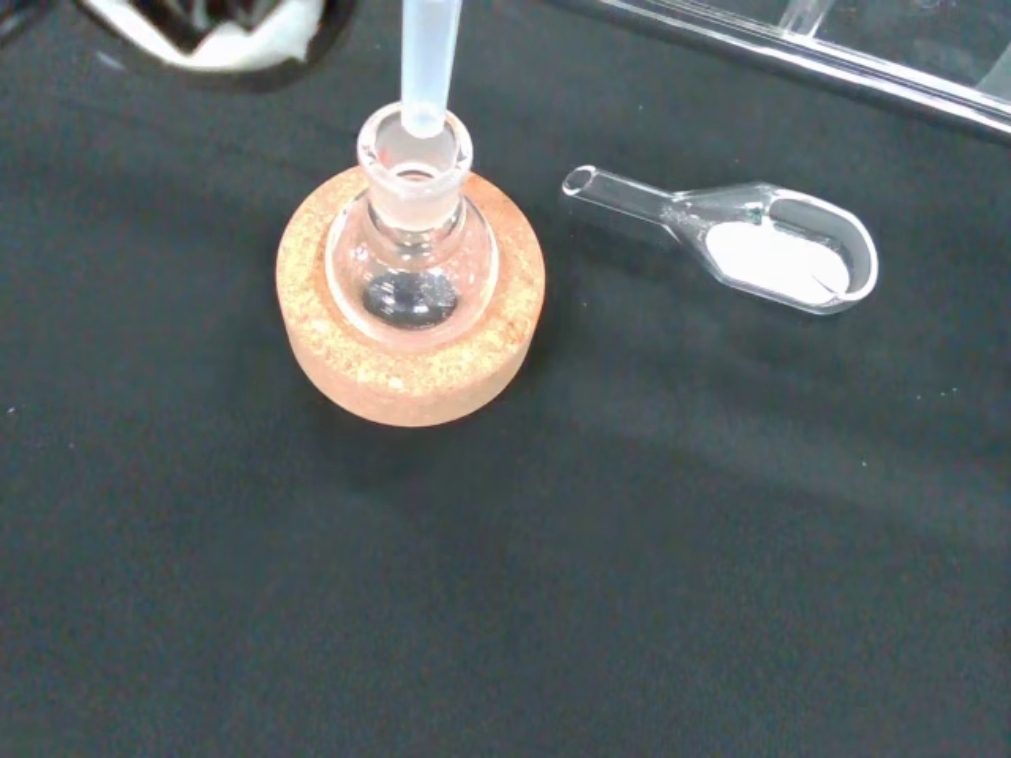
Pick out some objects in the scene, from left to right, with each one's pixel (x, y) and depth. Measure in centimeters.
1. round glass flask: [411, 262], 26.9 cm
2. white powder: [774, 261], 32.7 cm
3. glass weighing funnel: [796, 250], 32.7 cm

